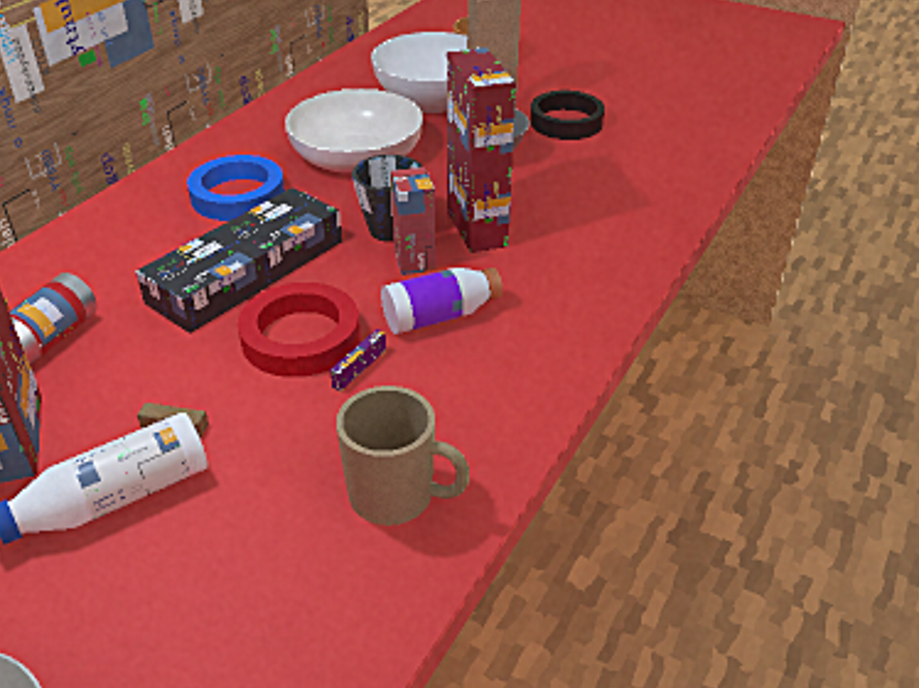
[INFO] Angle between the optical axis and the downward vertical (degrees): 50 deg
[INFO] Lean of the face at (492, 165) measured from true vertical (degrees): 0 deg
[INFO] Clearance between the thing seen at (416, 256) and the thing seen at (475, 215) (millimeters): 41 mm
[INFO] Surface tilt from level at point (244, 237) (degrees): 0 deg
